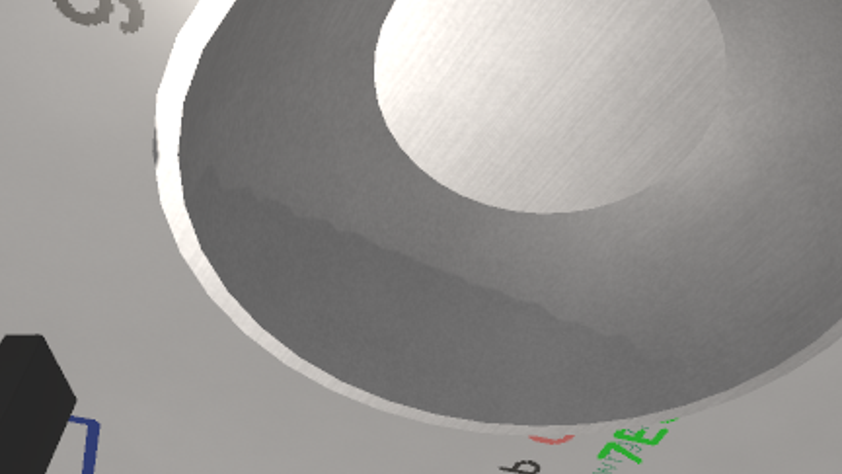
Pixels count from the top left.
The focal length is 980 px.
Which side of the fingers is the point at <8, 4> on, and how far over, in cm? Just about 7.2 cm left.
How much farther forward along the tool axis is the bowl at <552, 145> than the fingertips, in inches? 2.1 in.
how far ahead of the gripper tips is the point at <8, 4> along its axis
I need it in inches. Still 2.2 in.
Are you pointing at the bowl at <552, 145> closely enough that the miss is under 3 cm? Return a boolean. True
